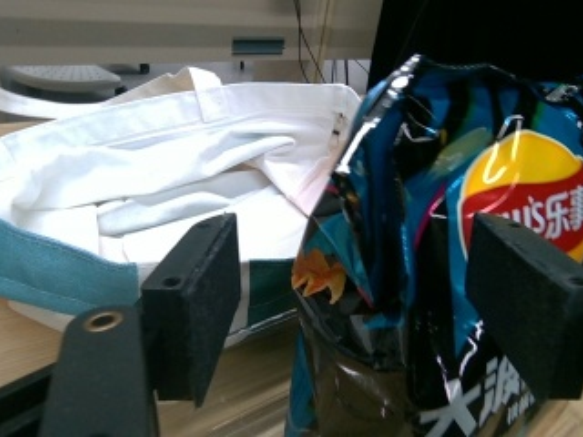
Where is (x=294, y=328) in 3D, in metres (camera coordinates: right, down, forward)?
(0.002, 0.076, 0.272)

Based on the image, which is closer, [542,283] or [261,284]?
[542,283]

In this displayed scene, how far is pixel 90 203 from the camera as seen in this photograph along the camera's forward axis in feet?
1.017

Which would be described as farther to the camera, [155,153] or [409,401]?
[155,153]

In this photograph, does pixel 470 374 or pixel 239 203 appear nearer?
pixel 470 374

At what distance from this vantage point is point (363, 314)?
0.105 metres

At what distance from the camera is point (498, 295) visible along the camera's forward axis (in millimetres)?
85

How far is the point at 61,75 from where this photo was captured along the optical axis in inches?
62.39

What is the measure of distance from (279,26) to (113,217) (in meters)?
1.336

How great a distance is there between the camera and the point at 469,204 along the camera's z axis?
0.107 metres

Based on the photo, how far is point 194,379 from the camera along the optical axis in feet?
0.234

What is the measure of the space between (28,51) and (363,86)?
1320mm

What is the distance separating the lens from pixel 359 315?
106mm

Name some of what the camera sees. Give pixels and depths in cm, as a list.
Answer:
- chip bag (439, 254): 10.2 cm

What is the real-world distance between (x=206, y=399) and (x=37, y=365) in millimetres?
98

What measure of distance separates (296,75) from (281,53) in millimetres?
161

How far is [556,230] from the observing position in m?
0.128

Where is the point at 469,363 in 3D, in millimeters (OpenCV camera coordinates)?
(48, 39, 104)
